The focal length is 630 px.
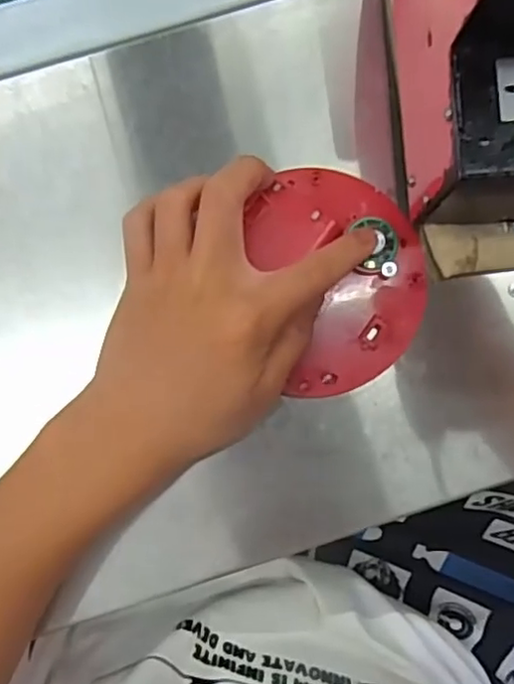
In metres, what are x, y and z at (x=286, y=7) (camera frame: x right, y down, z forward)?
(0.017, -0.190, 0.362)

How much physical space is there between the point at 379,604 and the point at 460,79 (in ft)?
1.068

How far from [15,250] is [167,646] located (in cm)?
23.6

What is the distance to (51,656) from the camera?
435 millimetres

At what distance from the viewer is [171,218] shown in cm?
30.2

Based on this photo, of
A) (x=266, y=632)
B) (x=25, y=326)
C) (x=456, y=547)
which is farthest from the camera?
(x=456, y=547)

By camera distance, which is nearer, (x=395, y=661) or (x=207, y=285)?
(x=207, y=285)

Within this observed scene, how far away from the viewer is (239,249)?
29.7 cm

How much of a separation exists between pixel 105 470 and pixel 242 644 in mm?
173

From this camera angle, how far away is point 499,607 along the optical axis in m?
0.474

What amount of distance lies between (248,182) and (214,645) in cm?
26.9

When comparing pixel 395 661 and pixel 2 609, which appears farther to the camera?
pixel 395 661

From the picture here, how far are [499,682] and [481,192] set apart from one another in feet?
1.142

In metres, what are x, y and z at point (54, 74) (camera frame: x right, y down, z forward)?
(-0.113, -0.149, 0.352)

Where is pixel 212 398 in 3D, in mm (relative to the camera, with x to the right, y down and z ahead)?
(-21, 27, 290)

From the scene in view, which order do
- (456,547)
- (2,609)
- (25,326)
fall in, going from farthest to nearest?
(456,547) > (25,326) > (2,609)

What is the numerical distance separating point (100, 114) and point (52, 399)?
0.160 metres

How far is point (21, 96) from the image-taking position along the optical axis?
0.349 metres

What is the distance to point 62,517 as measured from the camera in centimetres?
28.1

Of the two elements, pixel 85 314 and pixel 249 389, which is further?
pixel 85 314

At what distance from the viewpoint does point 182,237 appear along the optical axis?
30.0 cm

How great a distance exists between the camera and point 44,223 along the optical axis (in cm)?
34.0

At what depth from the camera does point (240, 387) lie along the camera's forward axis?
0.967ft
